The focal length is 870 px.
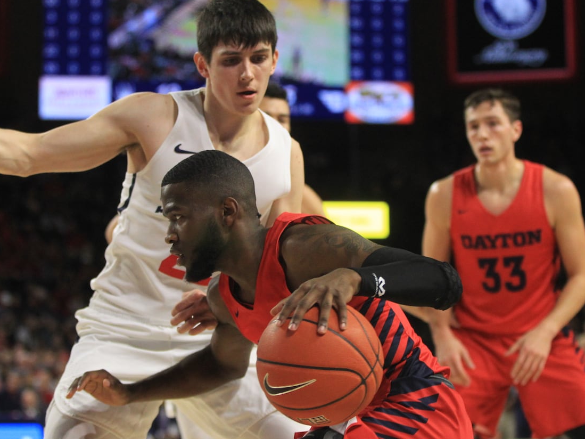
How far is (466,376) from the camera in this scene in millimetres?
4254

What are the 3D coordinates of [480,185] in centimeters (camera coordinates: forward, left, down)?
(476, -103, -19)

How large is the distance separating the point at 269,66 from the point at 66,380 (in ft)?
4.49

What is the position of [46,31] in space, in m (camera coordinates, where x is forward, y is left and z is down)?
(13.55, 3.86, -2.95)

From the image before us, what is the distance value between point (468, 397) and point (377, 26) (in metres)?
10.6

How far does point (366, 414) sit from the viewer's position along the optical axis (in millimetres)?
2547

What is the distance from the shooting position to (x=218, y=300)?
2929 mm

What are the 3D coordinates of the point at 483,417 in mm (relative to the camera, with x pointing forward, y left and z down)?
(4433, -975, 1014)

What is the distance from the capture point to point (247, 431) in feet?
10.7

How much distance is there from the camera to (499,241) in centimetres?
457

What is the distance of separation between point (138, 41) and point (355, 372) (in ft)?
40.8

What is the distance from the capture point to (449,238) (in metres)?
4.75

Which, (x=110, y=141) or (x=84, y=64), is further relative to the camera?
(x=84, y=64)

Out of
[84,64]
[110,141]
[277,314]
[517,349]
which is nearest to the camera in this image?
[277,314]

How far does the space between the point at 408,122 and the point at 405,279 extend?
479 inches

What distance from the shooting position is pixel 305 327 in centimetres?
234

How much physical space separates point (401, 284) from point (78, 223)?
14508 millimetres

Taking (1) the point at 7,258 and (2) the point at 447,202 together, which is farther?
(1) the point at 7,258

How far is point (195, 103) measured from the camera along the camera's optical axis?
340cm

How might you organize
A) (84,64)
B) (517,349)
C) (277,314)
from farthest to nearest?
(84,64) → (517,349) → (277,314)

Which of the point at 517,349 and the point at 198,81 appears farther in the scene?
the point at 198,81

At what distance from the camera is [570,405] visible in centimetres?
418

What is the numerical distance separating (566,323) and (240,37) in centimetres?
224
